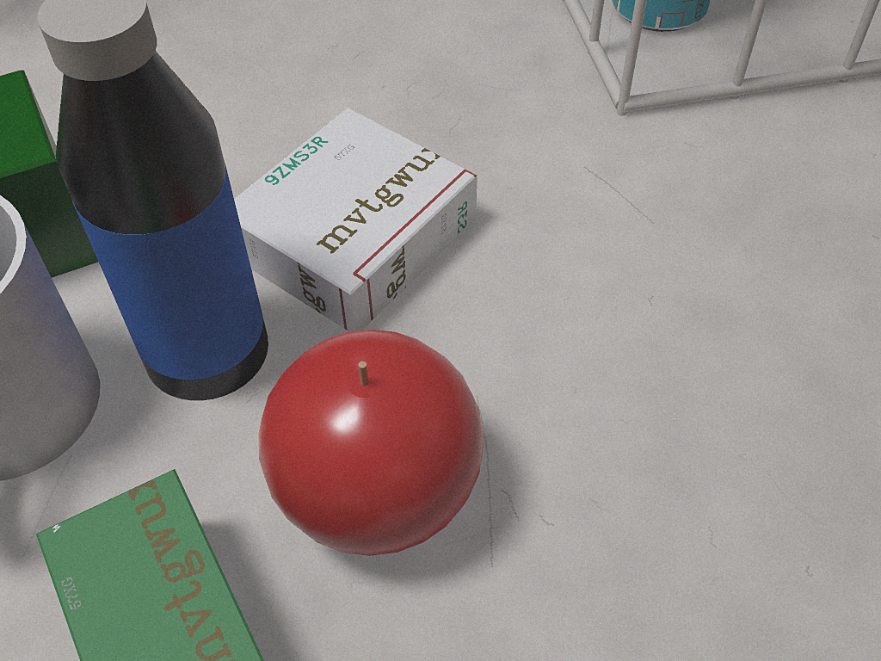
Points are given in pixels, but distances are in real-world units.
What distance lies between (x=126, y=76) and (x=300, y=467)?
0.127 meters

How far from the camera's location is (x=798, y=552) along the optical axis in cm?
34.8

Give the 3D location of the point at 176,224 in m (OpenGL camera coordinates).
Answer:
(-0.084, 0.034, -0.313)

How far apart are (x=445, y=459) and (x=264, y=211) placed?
15.7cm

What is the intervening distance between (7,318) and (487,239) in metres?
0.206

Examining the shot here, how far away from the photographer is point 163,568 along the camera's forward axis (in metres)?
0.303

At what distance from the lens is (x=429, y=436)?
11.99 inches

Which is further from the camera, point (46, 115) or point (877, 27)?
point (877, 27)

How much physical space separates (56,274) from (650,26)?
1.075 feet

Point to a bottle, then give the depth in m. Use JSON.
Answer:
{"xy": [154, 199], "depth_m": 0.302}

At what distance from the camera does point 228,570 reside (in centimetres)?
34.5

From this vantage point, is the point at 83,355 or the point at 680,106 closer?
the point at 83,355

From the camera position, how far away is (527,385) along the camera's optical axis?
0.392m

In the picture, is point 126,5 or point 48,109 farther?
point 48,109

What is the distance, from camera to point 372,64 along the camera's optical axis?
516mm

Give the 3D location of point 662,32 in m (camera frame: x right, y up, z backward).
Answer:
(0.121, 0.162, -0.530)

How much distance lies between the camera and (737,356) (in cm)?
39.9

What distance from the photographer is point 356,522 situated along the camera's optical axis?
1.001 ft
